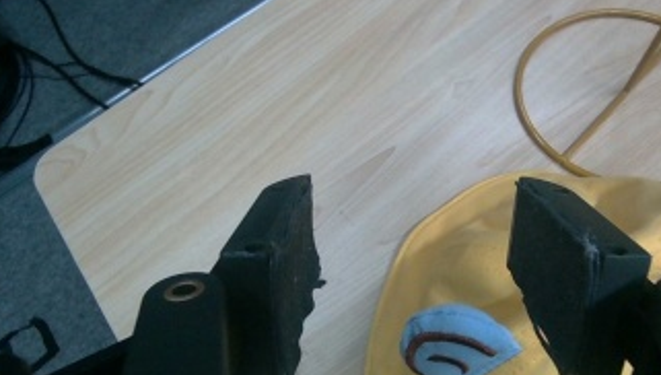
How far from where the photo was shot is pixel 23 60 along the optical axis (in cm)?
134.8

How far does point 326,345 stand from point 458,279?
11.6 cm

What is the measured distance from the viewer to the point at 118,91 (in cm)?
122.9

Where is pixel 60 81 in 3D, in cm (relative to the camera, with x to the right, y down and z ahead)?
(-72.6, -28.7, 128.8)

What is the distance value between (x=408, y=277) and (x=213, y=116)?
0.692ft

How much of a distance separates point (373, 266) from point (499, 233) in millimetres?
108

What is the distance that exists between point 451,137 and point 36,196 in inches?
45.12

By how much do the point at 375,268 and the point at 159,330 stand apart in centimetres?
24.7

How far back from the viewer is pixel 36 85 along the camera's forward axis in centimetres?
129.8

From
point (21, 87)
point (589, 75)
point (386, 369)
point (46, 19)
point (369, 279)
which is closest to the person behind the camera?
point (386, 369)

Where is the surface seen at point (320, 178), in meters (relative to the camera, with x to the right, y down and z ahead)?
(-0.007, -0.007, 0.339)

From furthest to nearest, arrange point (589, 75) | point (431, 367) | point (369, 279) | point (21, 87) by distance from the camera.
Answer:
1. point (21, 87)
2. point (589, 75)
3. point (369, 279)
4. point (431, 367)

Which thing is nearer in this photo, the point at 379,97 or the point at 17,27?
the point at 379,97

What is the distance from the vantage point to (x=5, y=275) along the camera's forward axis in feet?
3.523

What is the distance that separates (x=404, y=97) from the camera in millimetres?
353

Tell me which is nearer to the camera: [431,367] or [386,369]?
[431,367]

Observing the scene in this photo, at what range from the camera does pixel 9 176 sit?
1.174m

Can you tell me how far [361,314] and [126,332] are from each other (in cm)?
16.4

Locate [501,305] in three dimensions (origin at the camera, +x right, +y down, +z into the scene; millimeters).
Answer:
(74, 52, 187)

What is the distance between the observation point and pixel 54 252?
107.5cm

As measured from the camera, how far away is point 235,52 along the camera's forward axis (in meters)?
0.406

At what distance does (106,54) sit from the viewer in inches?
51.15

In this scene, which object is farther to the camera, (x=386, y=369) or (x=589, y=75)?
(x=589, y=75)
